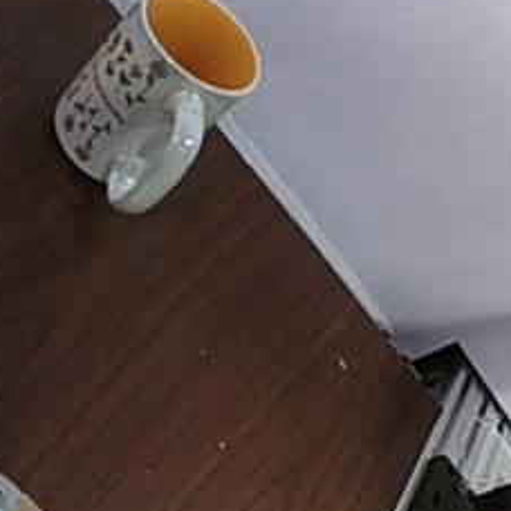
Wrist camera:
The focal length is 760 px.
Lengthwise, the white mug comes in at around 14.0 cm.
The camera sees the white mug at a depth of 45.7 cm.
